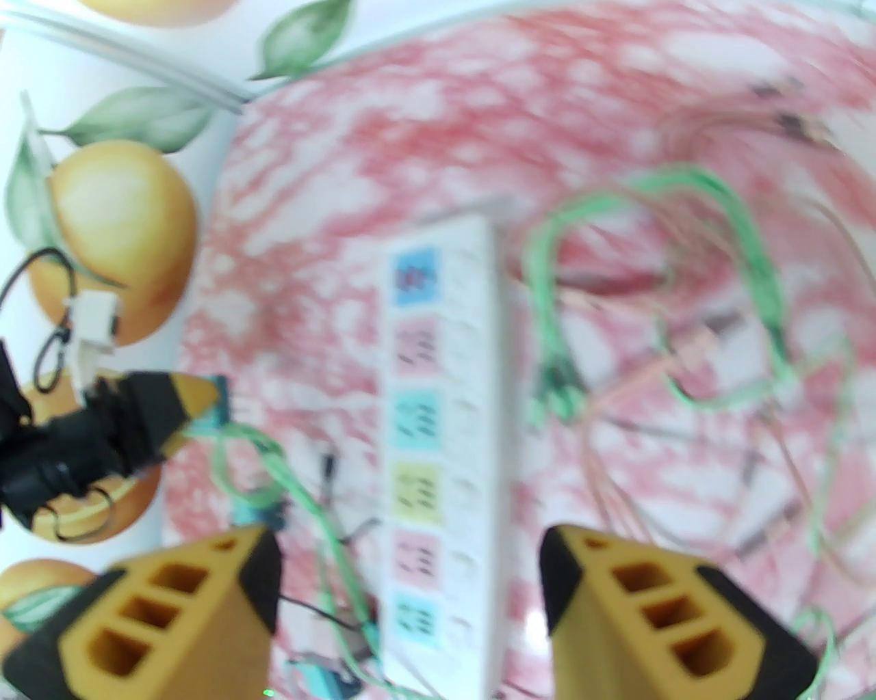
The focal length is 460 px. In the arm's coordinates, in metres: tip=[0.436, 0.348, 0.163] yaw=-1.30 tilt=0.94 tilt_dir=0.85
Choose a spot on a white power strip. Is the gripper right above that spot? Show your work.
White power strip: pixel (445, 363)
Spot straight below the gripper: (602, 487)
Error right in the picture: about -0.074 m
Error up in the picture: about 0.073 m
Picture right, in the arm's axes = (cos(yaw), sin(yaw)) = (cos(-1.30), sin(-1.30)) = (0.267, -0.964)
Picture up, in the arm's axes = (-sin(yaw), cos(yaw)) = (0.964, 0.267)
Move = error right * picture right + error up * picture up = -0.074 * (0.267, -0.964) + 0.073 * (0.964, 0.267) = (0.051, 0.091) m
Target = tip + move = (0.436, 0.348) + (0.051, 0.091) = (0.487, 0.439) m
Length of the move = sqrt(0.051^2 + 0.091^2) = 0.104 m
Lined up (within 0.02 m)? 0.104 >= 0.02, so no
